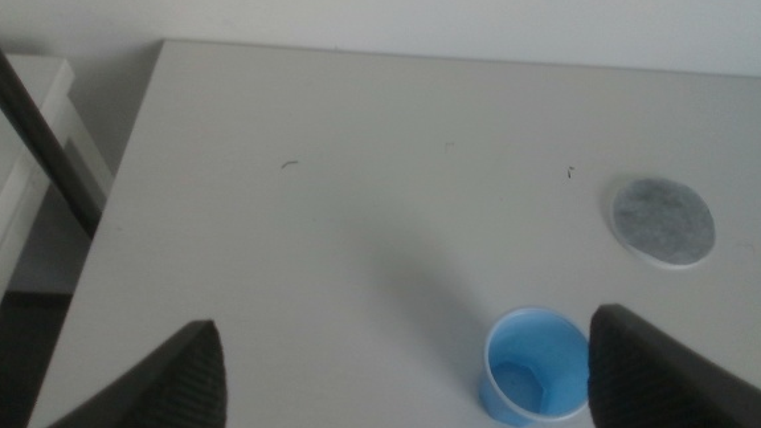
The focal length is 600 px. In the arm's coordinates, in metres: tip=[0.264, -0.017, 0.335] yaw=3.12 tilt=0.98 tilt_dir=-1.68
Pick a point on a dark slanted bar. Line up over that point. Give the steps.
Dark slanted bar: at (23, 109)
Going straight down, the gripper lands: below the image
Error right in the image ≈ -0.227 m
Error up in the image ≈ 0.243 m
Image right, in the arm's axes = (cos(yaw), sin(yaw)) = (cos(3.12), sin(3.12)) = (-1.000, 0.022)
Image up, in the arm's axes = (-sin(yaw), cos(yaw)) = (-0.022, -1.000)
Move = error right × image right + error up × image up = -0.227 × (-1.000, 0.022) + 0.243 × (-0.022, -1.000) = (0.222, -0.248) m
New position = tip + move = (0.264, -0.017) + (0.222, -0.248) = (0.486, -0.265) m
Length of the move = √(0.222² + (-0.248)²) = 0.333 m
Lined up before moving (within 0.02 m)? 0.333 ≥ 0.02, so no
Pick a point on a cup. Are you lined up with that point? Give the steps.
Cup: at (536, 380)
Going straight down, the gripper lands: below the image
Error right in the image ≈ 0.136 m
Error up in the image ≈ 0.100 m
Image right, in the arm's axes = (cos(yaw), sin(yaw)) = (cos(3.12), sin(3.12)) = (-1.000, 0.022)
Image up, in the arm's axes = (-sin(yaw), cos(yaw)) = (-0.022, -1.000)
Move = error right × image right + error up × image up = 0.136 × (-1.000, 0.022) + 0.100 × (-0.022, -1.000) = (-0.138, -0.097) m
New position = tip + move = (0.264, -0.017) + (-0.138, -0.097) = (0.126, -0.114) m
Length of the move = √((-0.138)² + (-0.097)²) = 0.169 m
Lined up (within 0.02 m)? 0.169 ≥ 0.02, so no
